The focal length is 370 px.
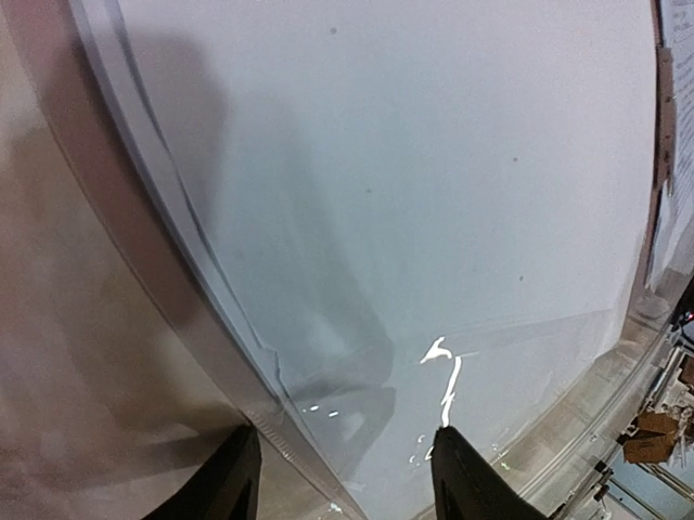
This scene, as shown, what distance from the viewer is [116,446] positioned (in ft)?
0.245

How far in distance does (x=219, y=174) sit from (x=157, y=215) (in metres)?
0.014

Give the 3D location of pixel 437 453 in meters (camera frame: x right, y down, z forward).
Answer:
(0.025, 0.054, 0.088)

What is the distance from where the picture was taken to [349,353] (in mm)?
99

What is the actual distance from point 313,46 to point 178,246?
4.8cm

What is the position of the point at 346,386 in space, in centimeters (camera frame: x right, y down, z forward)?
(0.1, 3.8, 10.3)

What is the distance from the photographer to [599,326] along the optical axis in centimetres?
20.6

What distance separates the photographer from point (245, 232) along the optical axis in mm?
73

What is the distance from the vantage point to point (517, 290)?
130 millimetres

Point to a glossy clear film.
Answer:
[434, 196]

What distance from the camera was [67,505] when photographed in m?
0.072

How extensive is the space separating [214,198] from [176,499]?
6.0 centimetres

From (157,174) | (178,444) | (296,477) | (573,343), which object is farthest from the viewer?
(573,343)

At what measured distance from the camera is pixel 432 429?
0.139 m

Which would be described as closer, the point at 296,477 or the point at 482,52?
the point at 482,52

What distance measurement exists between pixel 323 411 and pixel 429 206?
66 millimetres

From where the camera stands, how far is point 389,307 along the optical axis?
0.100 metres
